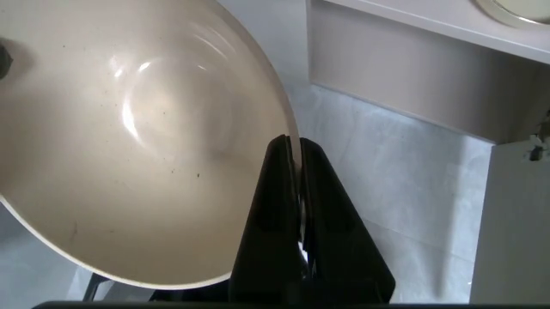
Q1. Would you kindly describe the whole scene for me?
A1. A pair of black gripper fingers pinches the edge of a large, shiny beige vessel that fills the left side of the view. To the right is pale furniture with an open compartment and what looks like an open door, and part of a round object rests on top at the upper right corner. A light grey, marbled floor is visible below.

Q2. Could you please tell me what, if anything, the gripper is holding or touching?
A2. The gripper's black fingers are holding the rim of a large, round, beige object that looks like a bowl or pan.

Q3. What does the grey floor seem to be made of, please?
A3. It seems to be made of smooth stone-look tile with faint marbling.

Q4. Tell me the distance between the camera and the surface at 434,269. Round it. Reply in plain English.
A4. The scene depth at the surface at 434,269 is 25in.

